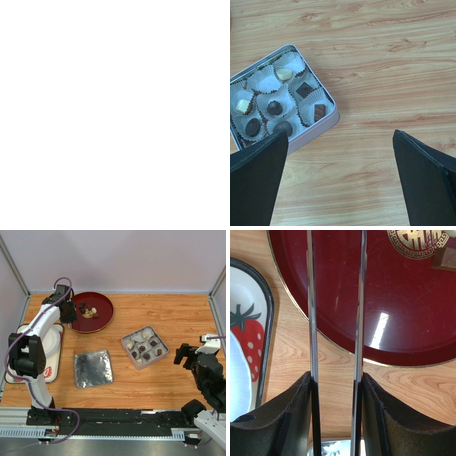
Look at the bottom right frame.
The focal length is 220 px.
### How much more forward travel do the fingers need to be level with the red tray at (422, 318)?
111 mm

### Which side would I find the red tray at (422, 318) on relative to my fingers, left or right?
right

